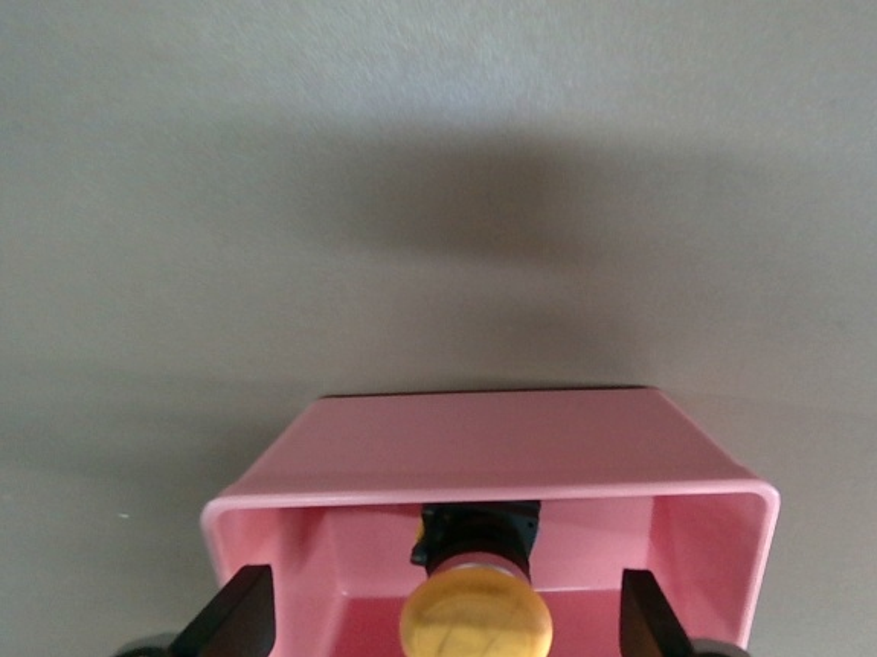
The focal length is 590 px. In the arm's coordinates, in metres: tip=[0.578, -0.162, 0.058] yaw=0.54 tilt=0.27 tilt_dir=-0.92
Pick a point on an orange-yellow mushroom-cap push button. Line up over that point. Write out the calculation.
Orange-yellow mushroom-cap push button: at (475, 636)
Spot straight below the gripper: (453, 582)
Offset right in the image: about 0.005 m
Offset up in the image: about 0.001 m
Image right, in the arm's axes = (cos(yaw), sin(yaw)) = (cos(0.54), sin(0.54)) = (0.858, 0.514)
Image up, in the arm's axes = (-sin(yaw), cos(yaw)) = (-0.514, 0.858)
Move = offset right * image right + offset up * image up = 0.005 * (0.858, 0.514) + 0.001 * (-0.514, 0.858) = (0.004, 0.003) m
New position = tip + move = (0.578, -0.162) + (0.004, 0.003) = (0.582, -0.159) m
Distance to move = sqrt(0.004^2 + 0.003^2) = 0.005 m
Lined up before the move (within 0.02 m)? 0.005 < 0.02, so yes
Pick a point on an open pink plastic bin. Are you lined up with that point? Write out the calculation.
Open pink plastic bin: at (488, 458)
Spot straight below the gripper: (453, 582)
Offset right in the image: about 0.011 m
Offset up in the image: about 0.033 m
Image right, in the arm's axes = (cos(yaw), sin(yaw)) = (cos(0.54), sin(0.54)) = (0.858, 0.514)
Image up, in the arm's axes = (-sin(yaw), cos(yaw)) = (-0.514, 0.858)
Move = offset right * image right + offset up * image up = 0.011 * (0.858, 0.514) + 0.033 * (-0.514, 0.858) = (-0.008, 0.034) m
New position = tip + move = (0.578, -0.162) + (-0.008, 0.034) = (0.570, -0.128) m
Distance to move = sqrt((-0.008)^2 + 0.034^2) = 0.035 m
Lined up (within 0.02 m)? 0.035 >= 0.02, so no
